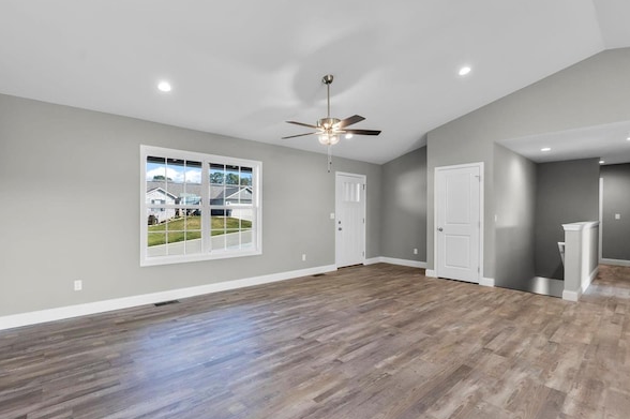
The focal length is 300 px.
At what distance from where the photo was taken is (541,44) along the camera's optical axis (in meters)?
4.13

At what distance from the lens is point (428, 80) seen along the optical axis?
4451 millimetres

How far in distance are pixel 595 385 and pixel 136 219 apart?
203 inches

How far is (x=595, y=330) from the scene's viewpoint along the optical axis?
3472 millimetres

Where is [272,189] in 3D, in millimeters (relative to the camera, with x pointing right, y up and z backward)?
(-819, 389, -5799)

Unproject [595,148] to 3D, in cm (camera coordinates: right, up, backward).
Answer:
(553, 120, -612)

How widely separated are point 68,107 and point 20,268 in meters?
2.03

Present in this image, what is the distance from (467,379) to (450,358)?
35 cm

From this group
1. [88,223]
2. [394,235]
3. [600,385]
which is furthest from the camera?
[394,235]

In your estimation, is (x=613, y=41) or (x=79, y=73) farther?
(x=613, y=41)

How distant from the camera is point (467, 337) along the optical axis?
323 centimetres

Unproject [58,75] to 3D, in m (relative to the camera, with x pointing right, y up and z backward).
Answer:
(-2.81, 1.46, -3.25)

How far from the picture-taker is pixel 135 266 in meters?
4.19

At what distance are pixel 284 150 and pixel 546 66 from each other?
14.5 ft

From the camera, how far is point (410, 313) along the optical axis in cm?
397

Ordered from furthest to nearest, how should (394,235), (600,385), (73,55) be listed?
(394,235) > (73,55) > (600,385)

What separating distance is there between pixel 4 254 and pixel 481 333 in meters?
5.43

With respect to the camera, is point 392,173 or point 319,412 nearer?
point 319,412

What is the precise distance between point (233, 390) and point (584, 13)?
550cm

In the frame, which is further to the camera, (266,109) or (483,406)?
(266,109)

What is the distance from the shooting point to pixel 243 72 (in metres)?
3.65

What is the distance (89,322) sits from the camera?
354cm

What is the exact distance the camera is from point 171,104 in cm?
405
